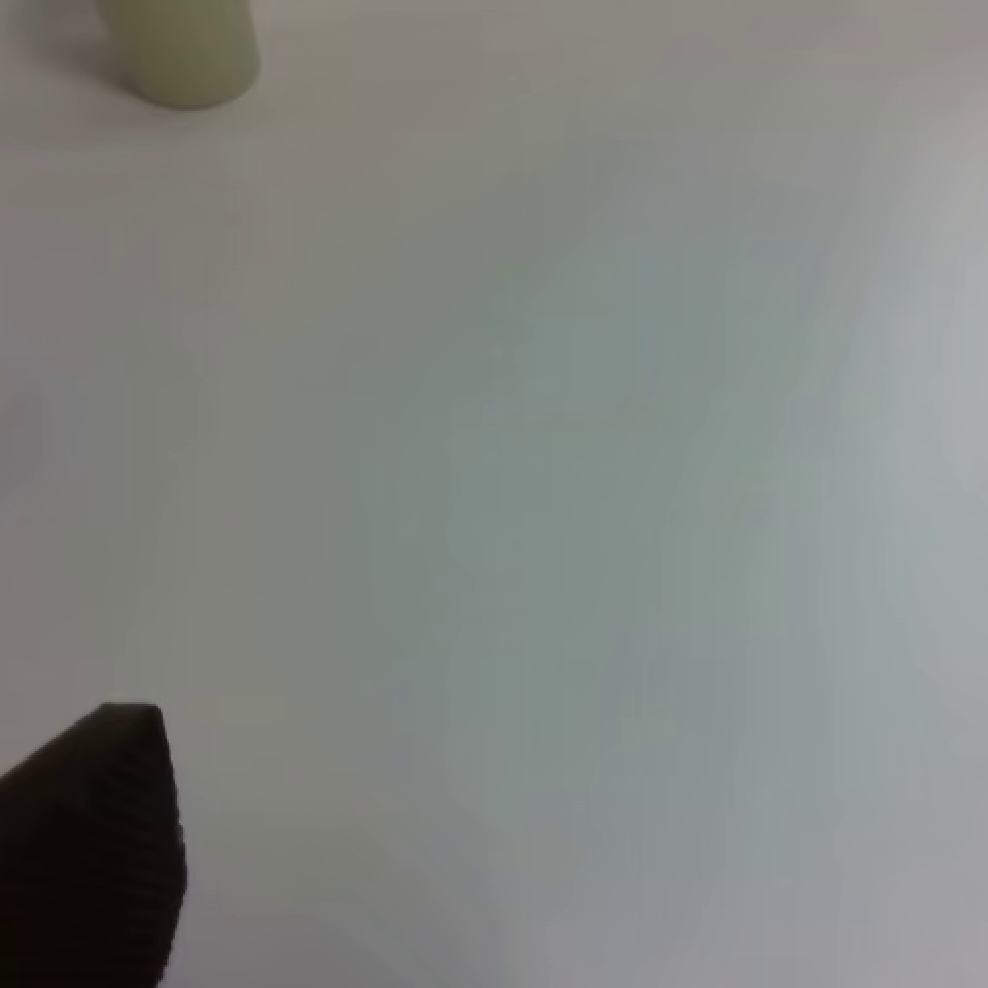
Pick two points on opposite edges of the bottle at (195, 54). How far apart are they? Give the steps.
Actual span: about 5.3 cm
Edges: (120, 54), (258, 54)
Span in pixels = 258 - 120 = 138 px
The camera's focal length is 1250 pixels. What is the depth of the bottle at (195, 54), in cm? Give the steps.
Depth = focal length * actual span / span in pixels = 1250 * 5.3 / 138 = 48.0 cm
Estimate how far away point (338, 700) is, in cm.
35.3
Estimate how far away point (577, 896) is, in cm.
32.1
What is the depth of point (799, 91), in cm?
54.2
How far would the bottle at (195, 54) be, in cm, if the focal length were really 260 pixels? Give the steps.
Depth = focal length * actual span / span in pixels = 260 * 5.3 / 138 = 10.0 cm
